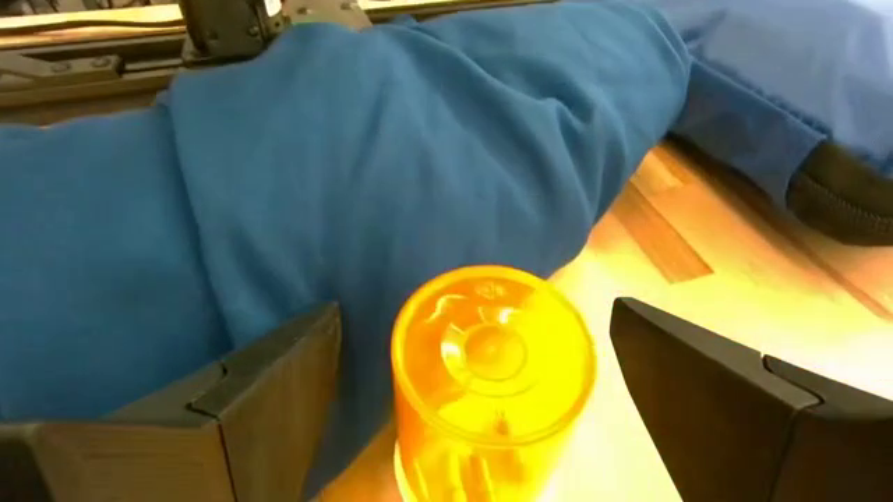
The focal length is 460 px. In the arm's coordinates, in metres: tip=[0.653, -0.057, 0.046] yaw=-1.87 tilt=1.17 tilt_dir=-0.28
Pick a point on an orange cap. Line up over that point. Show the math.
Orange cap: at (491, 349)
Where the gripper would land: (488, 328)
Error right in the image ≈ 0.000 m
Error up in the image ≈ -0.013 m
Image right, in the arm's axes = (cos(yaw), sin(yaw)) = (cos(-1.87), sin(-1.87)) = (-0.295, -0.956)
Image up, in the arm's axes = (-sin(yaw), cos(yaw)) = (0.956, -0.295)
Move = error right · image right + error up · image up = 0.000 · (-0.295, -0.956) + (-0.013) · (0.956, -0.295) = (-0.012, 0.004) m
New position = tip + move = (0.653, -0.057) + (-0.012, 0.004) = (0.641, -0.053) m
Distance to move = √((-0.012)² + 0.004²) = 0.013 m
Already lined up (within 0.02 m)? 0.013 < 0.02, so yes
